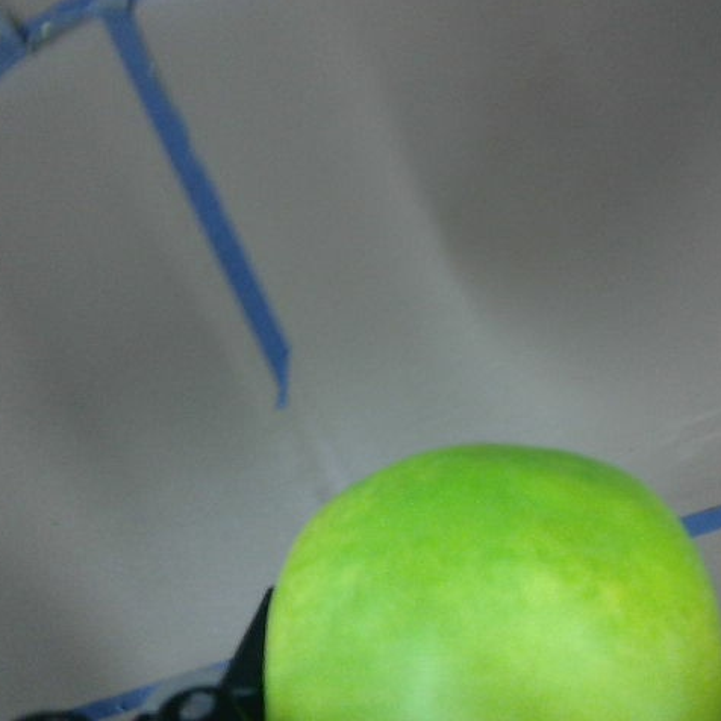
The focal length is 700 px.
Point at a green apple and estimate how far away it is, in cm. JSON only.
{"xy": [479, 583], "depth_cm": 11.0}
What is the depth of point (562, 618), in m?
0.106
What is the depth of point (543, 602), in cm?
10.7
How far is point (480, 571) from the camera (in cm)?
11.1
